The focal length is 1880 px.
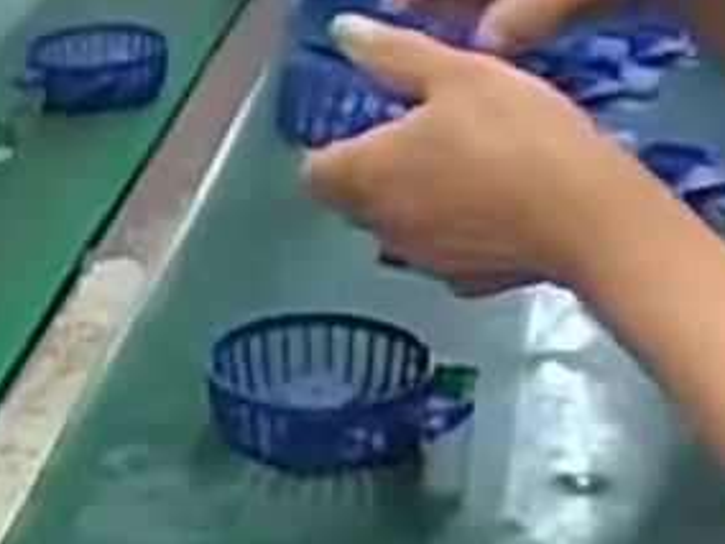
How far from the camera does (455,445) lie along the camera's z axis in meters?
0.708

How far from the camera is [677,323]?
1.921 feet

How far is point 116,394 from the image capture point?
2.442 ft

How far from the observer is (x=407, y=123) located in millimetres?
652

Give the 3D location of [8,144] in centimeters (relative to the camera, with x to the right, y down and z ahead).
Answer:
(-20.5, -7.5, 108.1)

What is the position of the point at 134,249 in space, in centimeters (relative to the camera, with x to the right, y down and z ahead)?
(-11.3, -1.2, 92.4)

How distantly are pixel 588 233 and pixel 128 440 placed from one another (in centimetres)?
21.4

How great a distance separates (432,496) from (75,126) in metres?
0.489

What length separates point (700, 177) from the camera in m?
0.950

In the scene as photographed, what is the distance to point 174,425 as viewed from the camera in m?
0.739

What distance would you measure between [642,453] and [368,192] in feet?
0.471

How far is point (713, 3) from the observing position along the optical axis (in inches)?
34.01

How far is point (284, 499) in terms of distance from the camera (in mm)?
710

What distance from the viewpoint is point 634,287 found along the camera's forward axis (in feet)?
1.965

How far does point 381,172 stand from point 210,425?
0.133m

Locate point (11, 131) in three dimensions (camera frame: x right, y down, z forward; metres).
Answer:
(-0.205, -0.082, 1.089)
